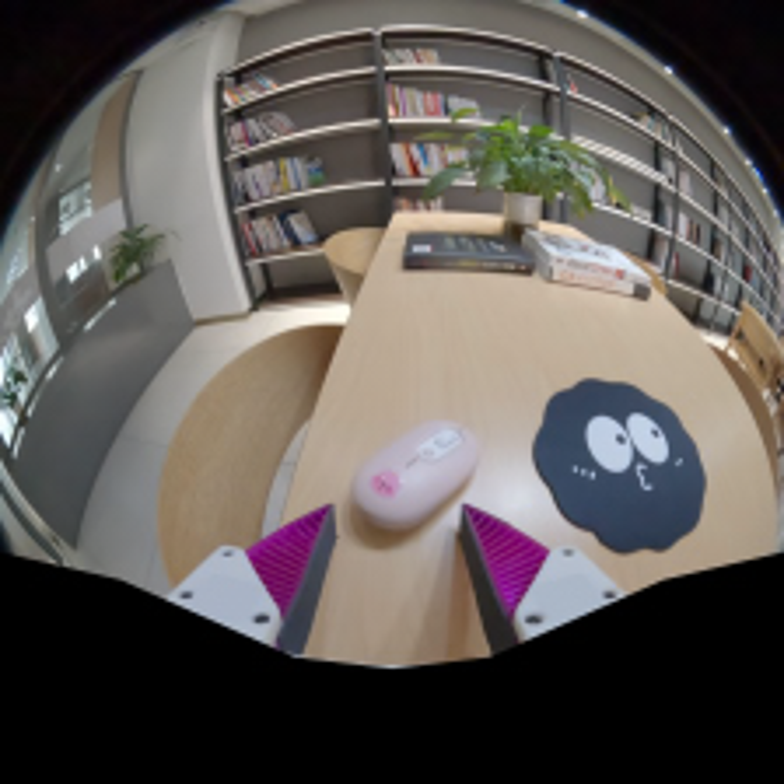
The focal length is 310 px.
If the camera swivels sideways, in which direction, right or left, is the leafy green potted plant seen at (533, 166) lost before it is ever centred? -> left
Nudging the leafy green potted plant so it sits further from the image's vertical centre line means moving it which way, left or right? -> right
